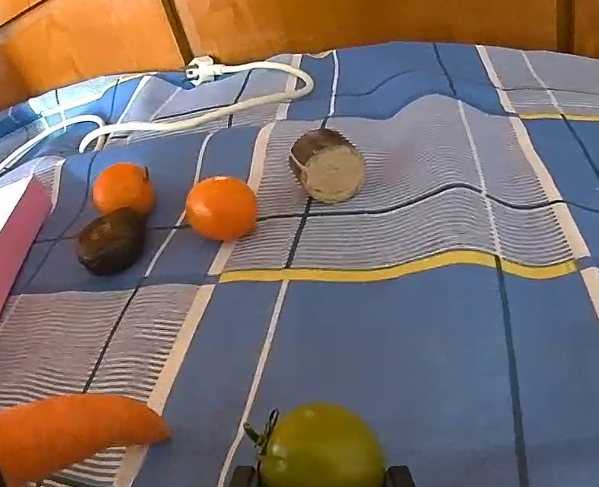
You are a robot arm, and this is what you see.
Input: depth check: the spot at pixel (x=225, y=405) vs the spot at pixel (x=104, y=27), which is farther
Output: the spot at pixel (x=104, y=27)
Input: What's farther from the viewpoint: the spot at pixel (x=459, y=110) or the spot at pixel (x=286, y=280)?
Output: the spot at pixel (x=459, y=110)
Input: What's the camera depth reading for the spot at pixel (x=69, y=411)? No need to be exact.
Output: 0.12 m
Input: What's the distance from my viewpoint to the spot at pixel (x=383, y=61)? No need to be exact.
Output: 0.38 m
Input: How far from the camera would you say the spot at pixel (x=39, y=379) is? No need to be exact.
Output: 0.19 m
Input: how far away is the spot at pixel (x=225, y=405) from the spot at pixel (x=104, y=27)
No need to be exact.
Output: 0.47 m
